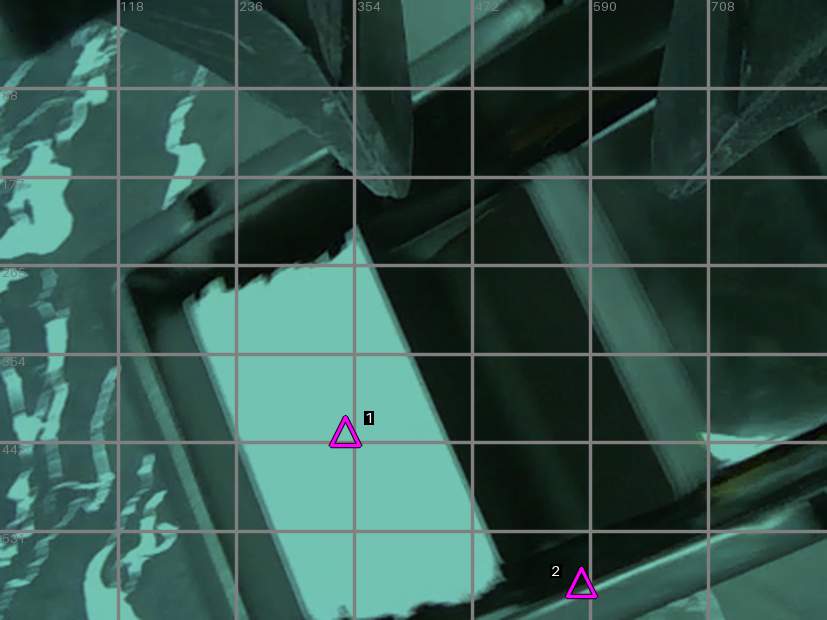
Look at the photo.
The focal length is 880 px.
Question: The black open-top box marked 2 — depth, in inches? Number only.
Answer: 6.6

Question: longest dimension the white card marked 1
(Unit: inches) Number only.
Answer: 3.3

